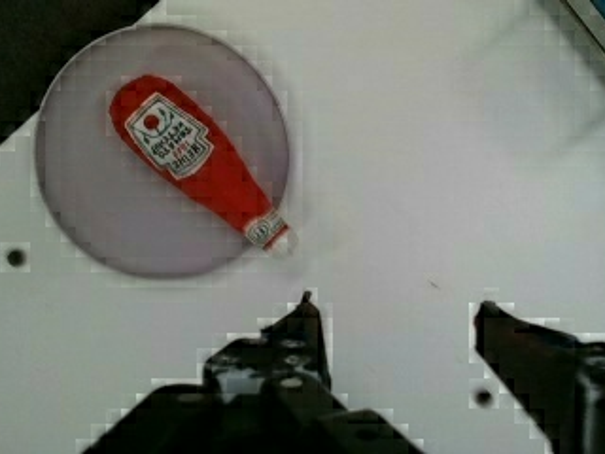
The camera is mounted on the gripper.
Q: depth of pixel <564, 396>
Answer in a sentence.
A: Pixel <564, 396> sits 13.7 centimeters from the camera.
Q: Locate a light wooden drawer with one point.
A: I don't see any light wooden drawer in this image.
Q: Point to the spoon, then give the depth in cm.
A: This image doesn't seem to have a spoon in it.
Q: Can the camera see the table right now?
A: Yep
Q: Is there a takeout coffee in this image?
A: Nope
